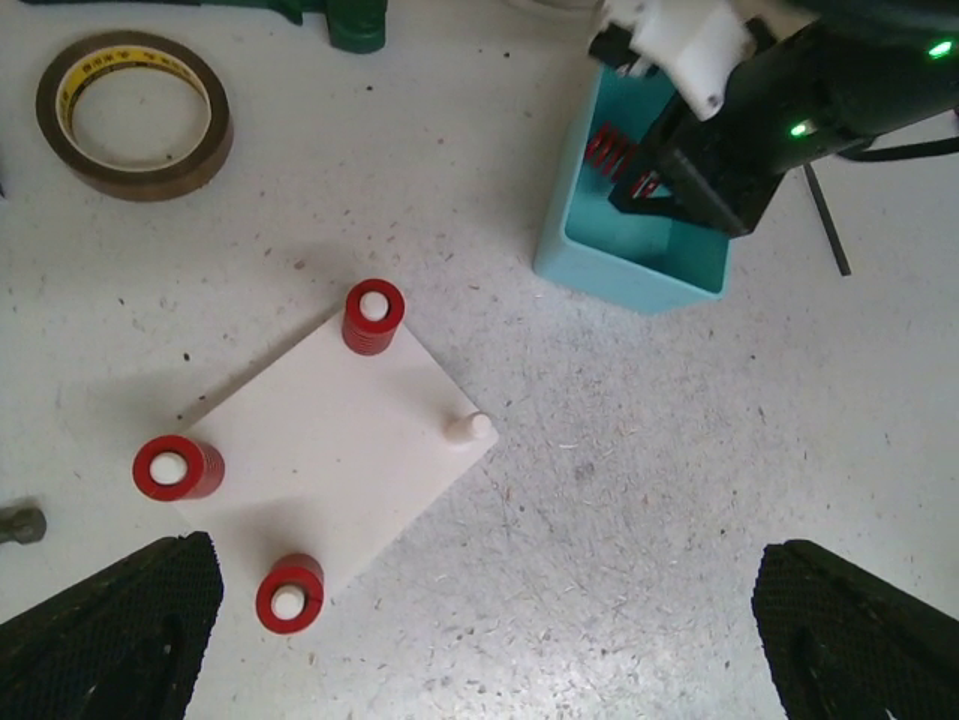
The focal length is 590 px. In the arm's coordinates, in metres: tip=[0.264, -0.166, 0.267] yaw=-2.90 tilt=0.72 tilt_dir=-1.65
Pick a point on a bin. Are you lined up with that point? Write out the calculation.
Bin: pixel (630, 270)
Going straight down, the gripper lands at: (380, 526)
Offset right in the image ≈ 0.133 m
Offset up in the image ≈ 0.144 m
Image right, in the arm's axes = (cos(yaw), sin(yaw)) = (cos(-2.90), sin(-2.90)) = (-0.971, -0.239)
Image up, in the arm's axes = (-sin(yaw), cos(yaw)) = (0.239, -0.971)
Move = offset right · image right + offset up · image up = 0.133 · (-0.971, -0.239) + 0.144 · (0.239, -0.971) = (-0.095, -0.172) m
Target = tip + move = (0.264, -0.166) + (-0.095, -0.172) = (0.169, -0.338) m
Length of the move = √((-0.095)² + (-0.172)²) = 0.196 m
Lined up (within 0.02 m)? 0.196 ≥ 0.02, so no
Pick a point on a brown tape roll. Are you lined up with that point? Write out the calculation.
Brown tape roll: pixel (135, 113)
Going straight down, the gripper lands at: (380, 526)
Offset right in the image ≈ -0.156 m
Offset up in the image ≈ 0.243 m
Image right, in the arm's axes = (cos(yaw), sin(yaw)) = (cos(-2.90), sin(-2.90)) = (-0.971, -0.239)
Image up, in the arm's axes = (-sin(yaw), cos(yaw)) = (0.239, -0.971)
Move = offset right · image right + offset up · image up = -0.156 · (-0.971, -0.239) + 0.243 · (0.239, -0.971) = (0.210, -0.199) m
Target = tip + move = (0.264, -0.166) + (0.210, -0.199) = (0.474, -0.365) m
Length of the move = √(0.210² + (-0.199)²) = 0.289 m
Lined up (within 0.02 m)? 0.289 ≥ 0.02, so no
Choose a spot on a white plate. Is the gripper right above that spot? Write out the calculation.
White plate: pixel (337, 450)
Going straight down, the gripper lands at: (380, 526)
Offset right in the image ≈ -0.026 m
Offset up in the image ≈ 0.042 m
Image right, in the arm's axes = (cos(yaw), sin(yaw)) = (cos(-2.90), sin(-2.90)) = (-0.971, -0.239)
Image up, in the arm's axes = (-sin(yaw), cos(yaw)) = (0.239, -0.971)
Move = offset right · image right + offset up · image up = -0.026 · (-0.971, -0.239) + 0.042 · (0.239, -0.971) = (0.035, -0.035) m
Target = tip + move = (0.264, -0.166) + (0.035, -0.035) = (0.299, -0.201) m
Length of the move = √(0.035² + (-0.035)²) = 0.049 m
Lined up (within 0.02 m)? 0.049 ≥ 0.02, so no
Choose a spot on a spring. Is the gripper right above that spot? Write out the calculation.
Spring: pixel (606, 147)
Going straight down, the gripper lands at: (380, 526)
Offset right in the image ≈ 0.123 m
Offset up in the image ≈ 0.222 m
Image right, in the arm's axes = (cos(yaw), sin(yaw)) = (cos(-2.90), sin(-2.90)) = (-0.971, -0.239)
Image up, in the arm's axes = (-sin(yaw), cos(yaw)) = (0.239, -0.971)
Move = offset right · image right + offset up · image up = 0.123 · (-0.971, -0.239) + 0.222 · (0.239, -0.971) = (-0.066, -0.245) m
Target = tip + move = (0.264, -0.166) + (-0.066, -0.245) = (0.198, -0.411) m
Length of the move = √((-0.066)² + (-0.245)²) = 0.254 m
Lined up (within 0.02 m)? 0.254 ≥ 0.02, so no
